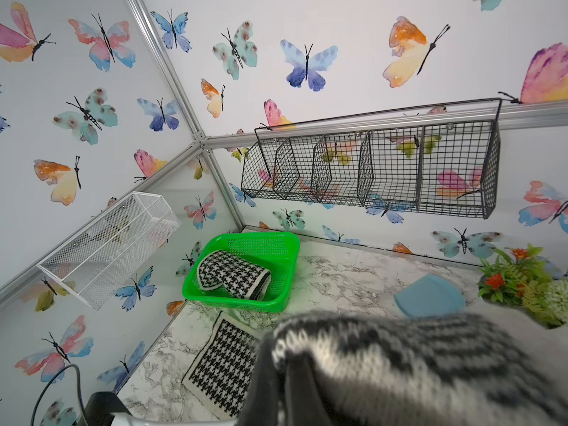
distance from camera to the small artificial plant at (x=536, y=291) (centimetres):
43
distance from camera to the surface at (x=53, y=335) (centimetres):
58
distance from camera to the surface at (x=272, y=285) (centimetres):
79
distance from camera to the surface at (x=397, y=22) (centimetres):
46
distance from camera to the surface at (x=526, y=205) (centimetres):
55
